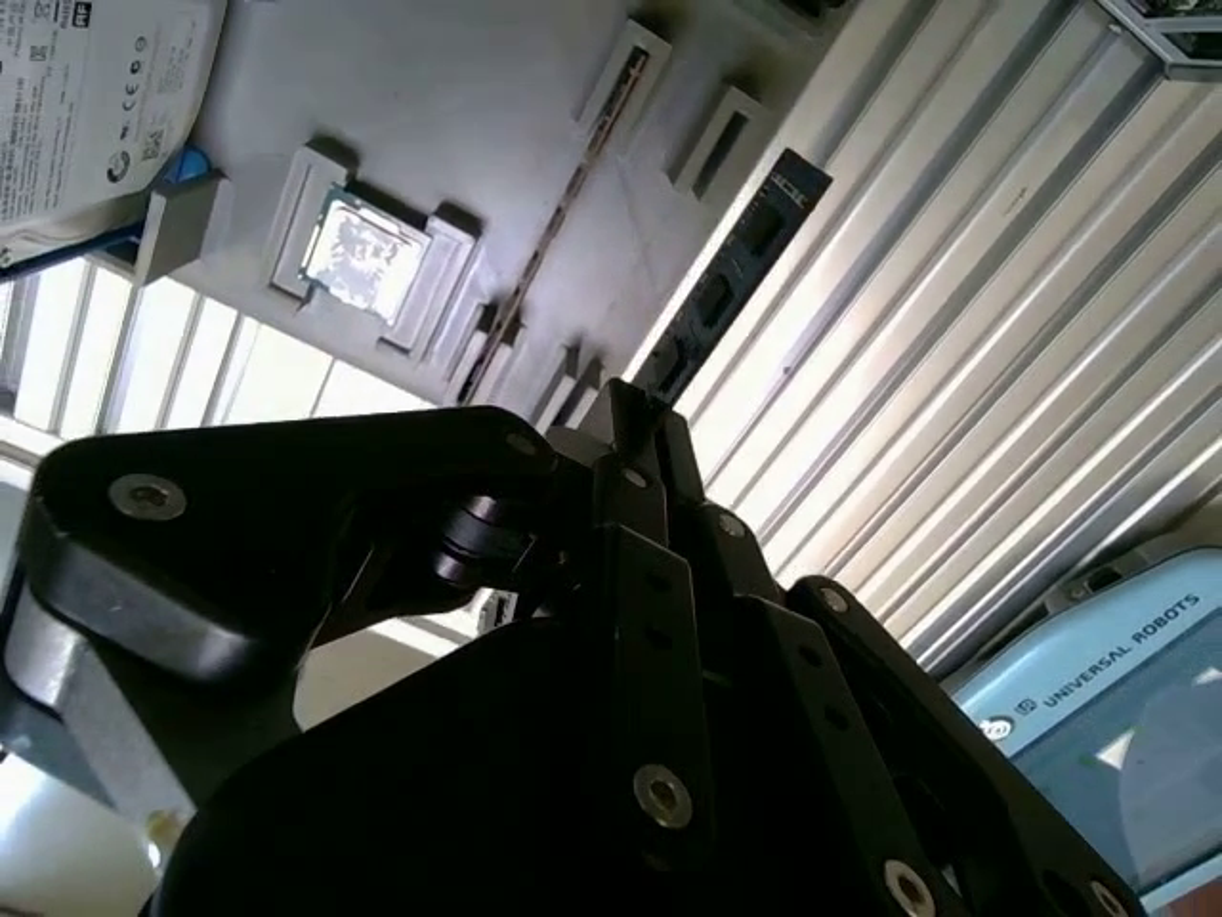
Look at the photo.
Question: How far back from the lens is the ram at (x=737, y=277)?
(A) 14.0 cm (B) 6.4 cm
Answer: A

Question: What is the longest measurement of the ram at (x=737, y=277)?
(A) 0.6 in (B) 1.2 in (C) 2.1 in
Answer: C

